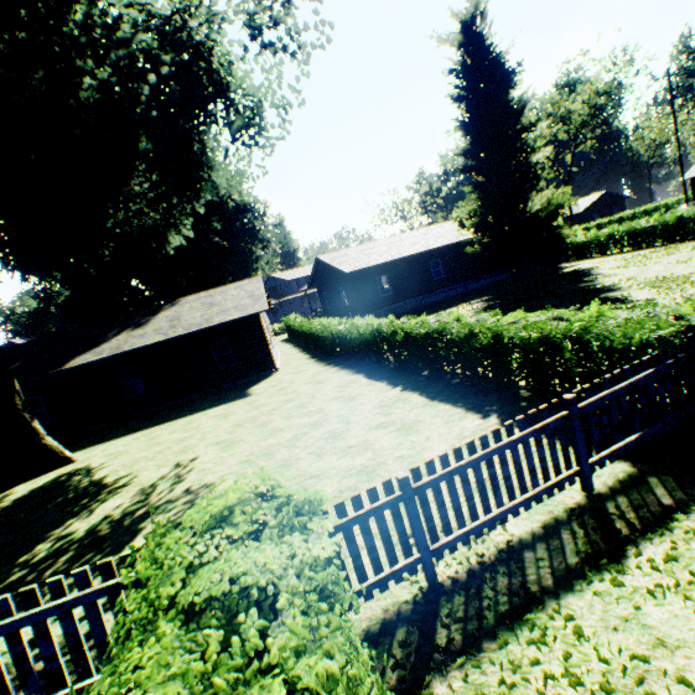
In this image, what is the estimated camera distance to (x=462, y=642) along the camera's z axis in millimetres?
3770

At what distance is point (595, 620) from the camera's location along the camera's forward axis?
361cm

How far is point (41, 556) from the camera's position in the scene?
8242 mm

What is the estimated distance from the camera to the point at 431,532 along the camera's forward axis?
461cm

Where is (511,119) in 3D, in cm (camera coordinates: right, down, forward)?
(1176, -1636, 2860)

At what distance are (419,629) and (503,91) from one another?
33325 millimetres

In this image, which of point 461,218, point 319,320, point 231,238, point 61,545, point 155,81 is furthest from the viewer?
point 231,238

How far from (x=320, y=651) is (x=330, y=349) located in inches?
824

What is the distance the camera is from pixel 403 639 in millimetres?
3893

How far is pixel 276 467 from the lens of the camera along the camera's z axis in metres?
9.24

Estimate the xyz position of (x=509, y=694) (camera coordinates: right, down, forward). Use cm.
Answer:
(131, 281, 317)

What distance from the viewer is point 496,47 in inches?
1095

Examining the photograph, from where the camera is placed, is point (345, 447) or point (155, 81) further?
point (155, 81)

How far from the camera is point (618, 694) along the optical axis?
2.97 meters

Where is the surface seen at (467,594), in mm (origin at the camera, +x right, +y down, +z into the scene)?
(1314, 2698, 4290)

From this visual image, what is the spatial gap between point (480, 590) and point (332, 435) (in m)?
6.24

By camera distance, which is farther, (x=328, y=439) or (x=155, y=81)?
(x=155, y=81)

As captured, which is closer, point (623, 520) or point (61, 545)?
point (623, 520)

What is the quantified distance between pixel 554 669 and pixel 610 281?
846 inches

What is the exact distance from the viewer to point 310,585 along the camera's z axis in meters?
2.04

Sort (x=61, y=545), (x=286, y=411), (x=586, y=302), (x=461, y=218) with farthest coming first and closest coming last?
(x=461, y=218) → (x=586, y=302) → (x=286, y=411) → (x=61, y=545)

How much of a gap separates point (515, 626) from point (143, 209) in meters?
17.3

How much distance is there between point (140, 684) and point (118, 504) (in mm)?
9434
